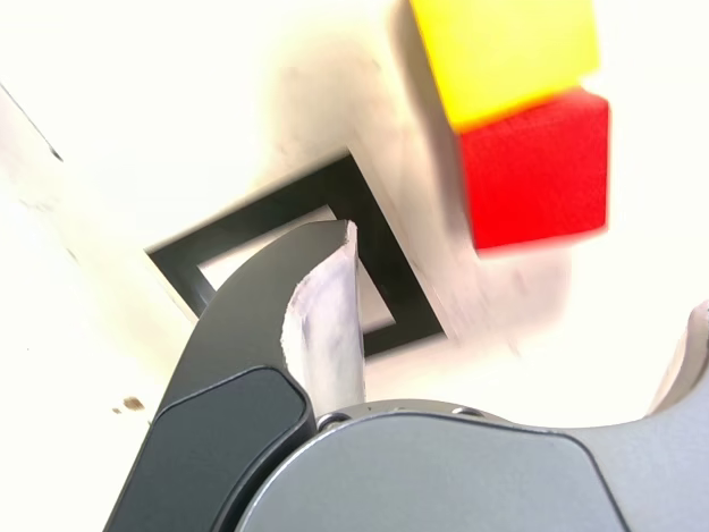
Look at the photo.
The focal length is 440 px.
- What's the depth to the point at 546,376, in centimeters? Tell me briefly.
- 21.4 centimetres from the camera.
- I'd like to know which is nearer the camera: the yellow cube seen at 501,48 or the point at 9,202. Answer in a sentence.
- It looks like the yellow cube seen at 501,48 is nearer.
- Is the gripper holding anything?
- No, it appears empty.
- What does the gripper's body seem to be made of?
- Probably plastic.
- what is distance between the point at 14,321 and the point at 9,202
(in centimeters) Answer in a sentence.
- I get 7.3 centimetres.
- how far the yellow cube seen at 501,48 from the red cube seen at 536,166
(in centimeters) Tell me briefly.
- 3.3 centimetres or so.
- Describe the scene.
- A dark grey gripper reaches over a bright, overexposed white surface. A black square outline lies partly behind one of its fingers, and a yellow block and a red block sit next to each other at the upper right. The picture is somewhat blurry.
